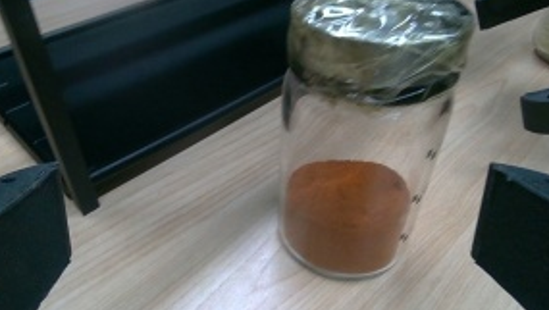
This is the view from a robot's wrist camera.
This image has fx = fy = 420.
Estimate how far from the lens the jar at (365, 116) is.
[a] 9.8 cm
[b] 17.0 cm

[b] 17.0 cm

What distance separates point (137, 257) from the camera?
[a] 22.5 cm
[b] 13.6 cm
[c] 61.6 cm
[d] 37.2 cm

[a] 22.5 cm

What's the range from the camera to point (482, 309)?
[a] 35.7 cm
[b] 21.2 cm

[b] 21.2 cm

